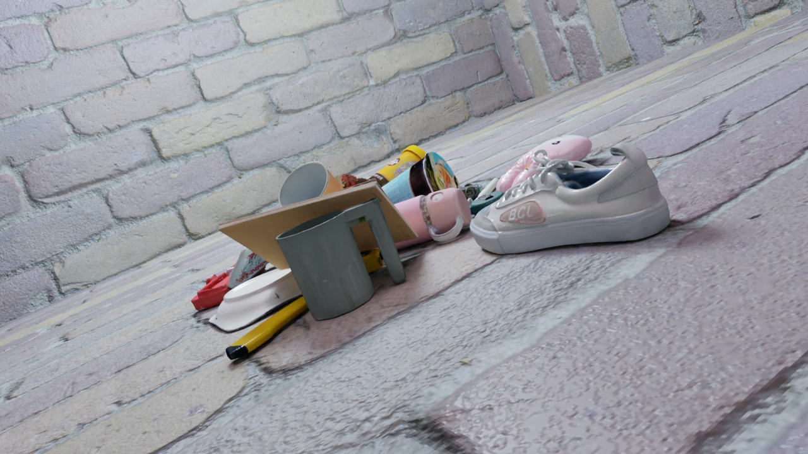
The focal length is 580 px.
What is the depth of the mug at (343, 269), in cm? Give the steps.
Endpoints: (296, 280), (393, 238)
Real size ≈ 12.1 cm
Size in the image = √((393 − 296)² + (280 − 238)²) = 106 px
Depth = focal length × real size ÷ size in the image = 580 × 12.1 ÷ 106 = 66.2 cm
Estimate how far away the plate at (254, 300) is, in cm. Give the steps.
Endpoints: (211, 323), (293, 275)
Real size ≈ 13.8 cm
Size in the image = √((293 − 211)² + (323 − 275)²) = 95 px
Depth = focal length × real size ÷ size in the image = 580 × 13.8 ÷ 95 = 84.3 cm
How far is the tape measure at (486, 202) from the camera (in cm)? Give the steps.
Endpoints: (471, 213), (503, 192)
Real size ≈ 5.7 cm
Size in the image = √((503 − 471)² + (213 − 192)²) = 38 px
Depth = focal length × real size ÷ size in the image = 580 × 5.7 ÷ 38 = 87.0 cm
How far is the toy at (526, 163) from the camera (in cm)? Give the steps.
Endpoints: (496, 183), (591, 144)
Real size ≈ 16.5 cm
Size in the image = √((591 − 496)² + (183 − 144)²) = 103 px
Depth = focal length × real size ÷ size in the image = 580 × 16.5 ÷ 103 = 92.9 cm
